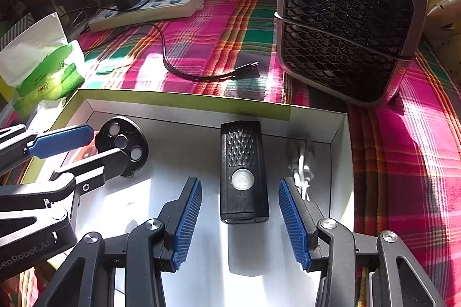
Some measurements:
Give me the range from the camera to the grey desk fan.
~127mm.
Depth estimate for the round button, please.
~124mm.
will need to grip the round button, how wide is it
~13mm.
